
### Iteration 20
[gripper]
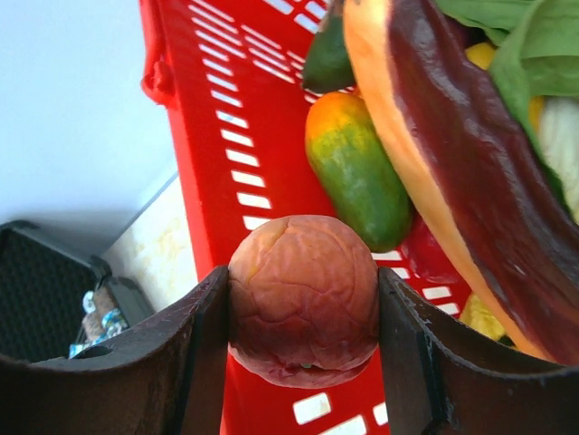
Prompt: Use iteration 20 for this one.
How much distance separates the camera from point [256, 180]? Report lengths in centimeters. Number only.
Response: 23.7


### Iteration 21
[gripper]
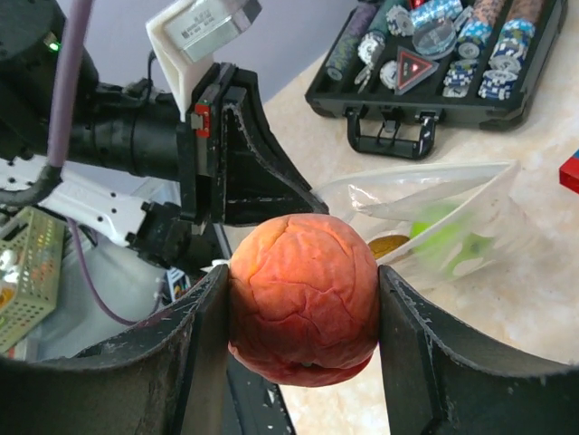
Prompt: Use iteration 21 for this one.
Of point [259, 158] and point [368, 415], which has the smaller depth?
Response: point [259, 158]

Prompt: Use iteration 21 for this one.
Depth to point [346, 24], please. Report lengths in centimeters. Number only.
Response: 65.7

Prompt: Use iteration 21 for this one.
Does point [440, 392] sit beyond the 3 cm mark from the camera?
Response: yes

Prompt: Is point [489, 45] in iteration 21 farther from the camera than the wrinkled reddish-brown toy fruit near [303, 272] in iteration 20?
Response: yes

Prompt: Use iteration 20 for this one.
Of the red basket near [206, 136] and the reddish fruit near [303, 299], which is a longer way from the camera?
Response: red basket

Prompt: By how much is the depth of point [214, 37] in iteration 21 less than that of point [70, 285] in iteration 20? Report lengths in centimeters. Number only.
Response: 54.7

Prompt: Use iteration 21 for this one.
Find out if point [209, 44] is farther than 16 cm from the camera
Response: yes

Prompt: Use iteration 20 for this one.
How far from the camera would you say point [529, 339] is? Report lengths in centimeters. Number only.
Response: 19.5

